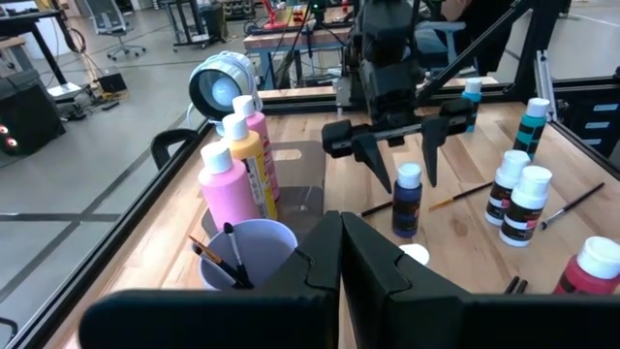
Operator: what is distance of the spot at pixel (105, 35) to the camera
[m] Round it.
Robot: Approx. 5.3 m
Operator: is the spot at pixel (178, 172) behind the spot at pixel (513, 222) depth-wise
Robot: Yes
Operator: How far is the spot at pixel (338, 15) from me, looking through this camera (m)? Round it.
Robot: Approx. 2.0 m
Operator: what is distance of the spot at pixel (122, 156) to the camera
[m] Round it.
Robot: Approx. 2.6 m
